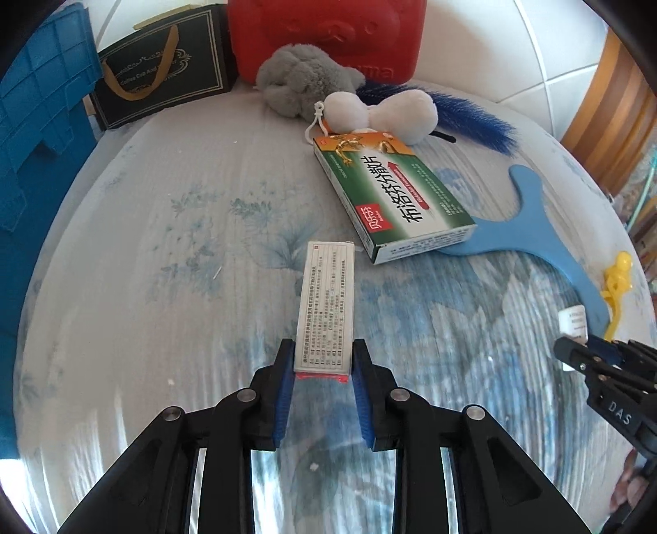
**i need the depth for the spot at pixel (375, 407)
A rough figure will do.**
roughly 72 mm

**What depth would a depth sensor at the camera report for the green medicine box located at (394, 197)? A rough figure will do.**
roughly 167 mm

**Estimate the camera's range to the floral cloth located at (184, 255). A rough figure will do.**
roughly 176 mm

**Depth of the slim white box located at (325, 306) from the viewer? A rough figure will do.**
roughly 123 mm

